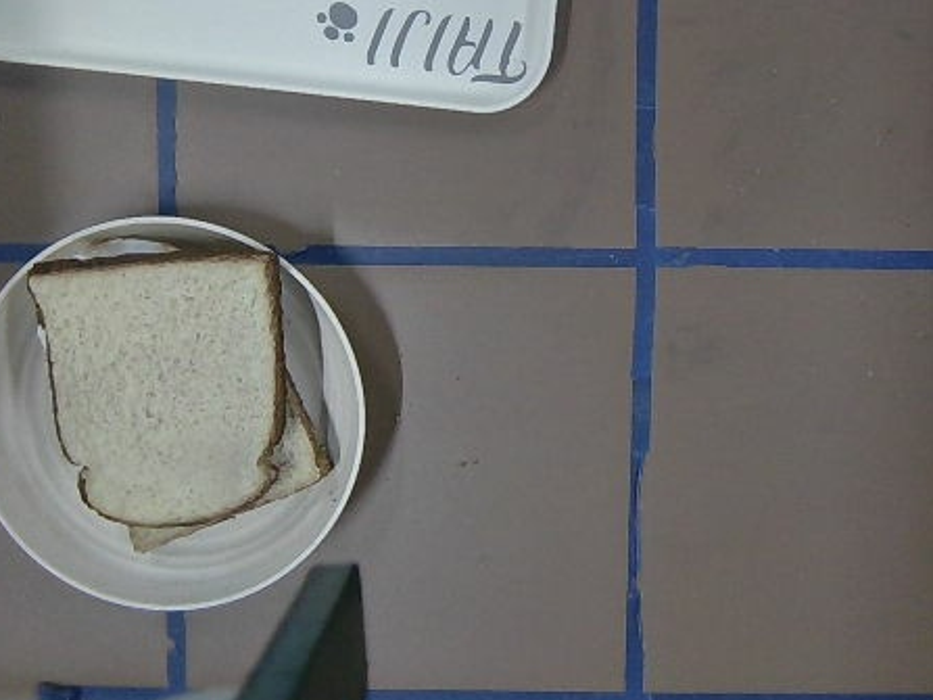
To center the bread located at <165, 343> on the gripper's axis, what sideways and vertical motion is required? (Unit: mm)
Move 209 millimetres left and 29 millimetres down.
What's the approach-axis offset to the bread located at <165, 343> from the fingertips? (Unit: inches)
11.7 inches from the fingertips.
